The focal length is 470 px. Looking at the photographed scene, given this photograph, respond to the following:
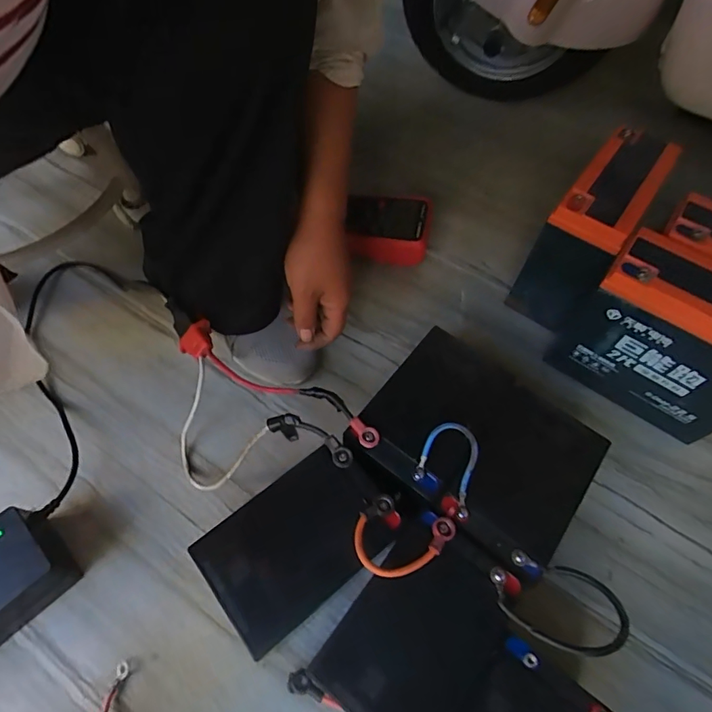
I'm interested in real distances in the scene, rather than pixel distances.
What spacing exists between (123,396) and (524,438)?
1.431 ft

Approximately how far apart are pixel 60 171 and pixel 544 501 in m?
0.79

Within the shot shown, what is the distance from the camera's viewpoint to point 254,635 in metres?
0.34

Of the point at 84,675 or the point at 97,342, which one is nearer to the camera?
the point at 84,675

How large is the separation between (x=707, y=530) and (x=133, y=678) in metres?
0.58

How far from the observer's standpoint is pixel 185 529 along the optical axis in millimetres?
463

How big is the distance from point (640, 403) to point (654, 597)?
19.9cm

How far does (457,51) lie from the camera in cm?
76.5

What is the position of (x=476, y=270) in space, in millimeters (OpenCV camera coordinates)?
(170, -121, 663)

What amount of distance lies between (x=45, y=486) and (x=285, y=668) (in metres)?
0.30

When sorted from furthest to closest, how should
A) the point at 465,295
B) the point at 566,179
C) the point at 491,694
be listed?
the point at 566,179
the point at 465,295
the point at 491,694

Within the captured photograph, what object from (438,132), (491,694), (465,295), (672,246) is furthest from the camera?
(438,132)

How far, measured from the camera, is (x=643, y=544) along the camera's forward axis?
484 millimetres

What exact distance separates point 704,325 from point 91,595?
0.61 metres

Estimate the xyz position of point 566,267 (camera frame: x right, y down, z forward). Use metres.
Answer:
(0.221, -0.092, 0.490)

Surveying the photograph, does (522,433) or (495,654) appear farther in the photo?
(522,433)

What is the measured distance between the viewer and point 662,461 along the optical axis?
530mm

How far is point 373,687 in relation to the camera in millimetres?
327

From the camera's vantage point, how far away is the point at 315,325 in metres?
0.47

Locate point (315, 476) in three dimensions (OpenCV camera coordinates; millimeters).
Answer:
(-35, 102, 397)

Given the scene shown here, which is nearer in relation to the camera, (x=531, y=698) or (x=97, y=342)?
(x=531, y=698)

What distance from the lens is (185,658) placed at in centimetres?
41.2

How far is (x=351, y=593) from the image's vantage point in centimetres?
44.4
